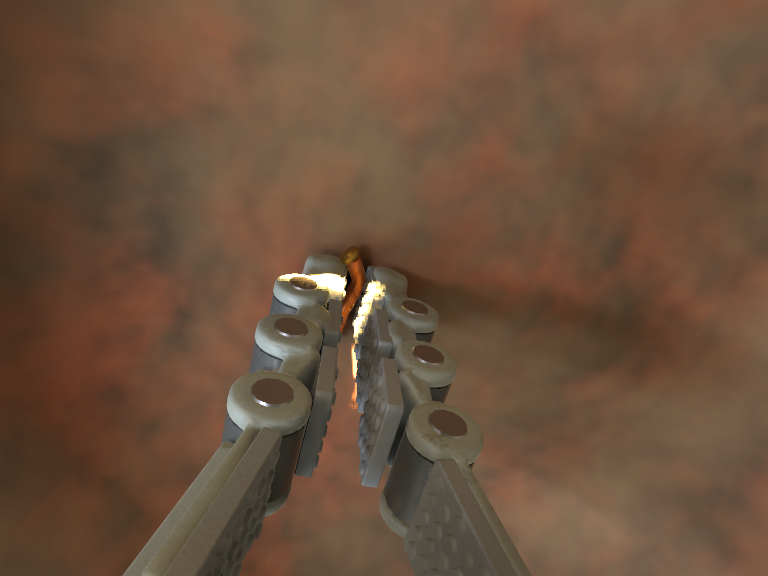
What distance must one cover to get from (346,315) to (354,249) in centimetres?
2.5

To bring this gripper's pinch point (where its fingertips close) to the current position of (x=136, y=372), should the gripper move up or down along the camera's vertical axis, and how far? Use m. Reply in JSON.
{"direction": "down", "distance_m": 0.019}

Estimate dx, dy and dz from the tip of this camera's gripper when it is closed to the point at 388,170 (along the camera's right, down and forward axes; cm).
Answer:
(1.2, -4.5, 0.2)

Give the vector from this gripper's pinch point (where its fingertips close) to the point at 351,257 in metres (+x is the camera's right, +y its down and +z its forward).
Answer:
(0.000, -0.018, 0.002)

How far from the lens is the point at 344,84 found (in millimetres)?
140

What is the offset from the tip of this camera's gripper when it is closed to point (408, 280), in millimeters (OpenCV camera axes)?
(18, -11, 18)

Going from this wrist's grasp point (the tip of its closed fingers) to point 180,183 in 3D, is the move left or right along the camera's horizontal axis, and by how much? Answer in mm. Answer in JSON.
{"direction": "left", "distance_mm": 51}

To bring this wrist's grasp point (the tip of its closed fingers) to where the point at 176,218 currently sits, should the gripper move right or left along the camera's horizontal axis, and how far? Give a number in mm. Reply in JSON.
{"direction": "left", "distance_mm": 54}

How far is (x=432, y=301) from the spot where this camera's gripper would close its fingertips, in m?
0.035

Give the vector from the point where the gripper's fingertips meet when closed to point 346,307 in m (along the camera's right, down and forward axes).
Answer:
(-0.002, -0.003, 0.014)

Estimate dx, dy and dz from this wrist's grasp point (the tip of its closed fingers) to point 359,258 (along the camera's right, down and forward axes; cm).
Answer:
(0.3, -1.8, 0.5)

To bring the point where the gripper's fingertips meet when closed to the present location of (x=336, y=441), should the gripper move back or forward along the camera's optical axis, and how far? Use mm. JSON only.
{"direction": "forward", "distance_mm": 45}

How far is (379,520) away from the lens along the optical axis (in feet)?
0.672

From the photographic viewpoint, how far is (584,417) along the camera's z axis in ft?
0.642

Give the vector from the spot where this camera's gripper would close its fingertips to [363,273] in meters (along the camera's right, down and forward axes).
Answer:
(0.004, -0.013, 0.008)

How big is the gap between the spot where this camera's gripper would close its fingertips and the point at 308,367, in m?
0.047

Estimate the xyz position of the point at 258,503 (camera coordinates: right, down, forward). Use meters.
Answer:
(-0.020, 0.034, 0.078)

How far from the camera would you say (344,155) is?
14.9 cm
